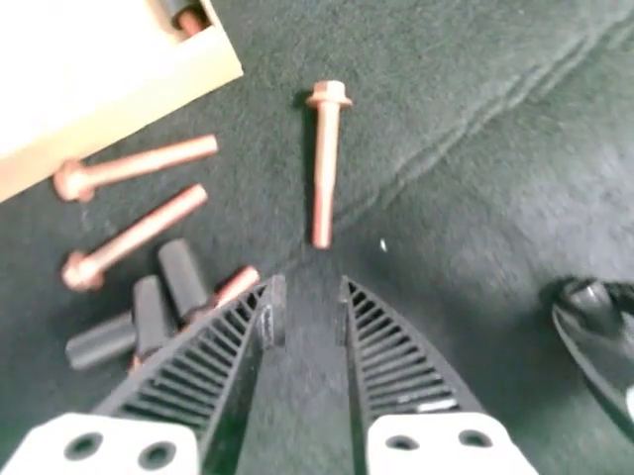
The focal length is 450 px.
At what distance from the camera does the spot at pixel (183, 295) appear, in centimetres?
18.7 centimeters.
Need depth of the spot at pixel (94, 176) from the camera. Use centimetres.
20.2 centimeters.
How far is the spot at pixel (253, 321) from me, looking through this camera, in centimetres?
11.4 centimeters.
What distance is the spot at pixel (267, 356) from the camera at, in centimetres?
20.4 centimeters.
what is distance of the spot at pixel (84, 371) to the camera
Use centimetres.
21.0 centimeters.
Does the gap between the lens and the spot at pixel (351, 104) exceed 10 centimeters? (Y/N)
Y.
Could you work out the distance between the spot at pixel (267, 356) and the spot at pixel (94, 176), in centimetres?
11.3 centimeters.
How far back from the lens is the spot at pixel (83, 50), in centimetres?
20.7 centimeters.
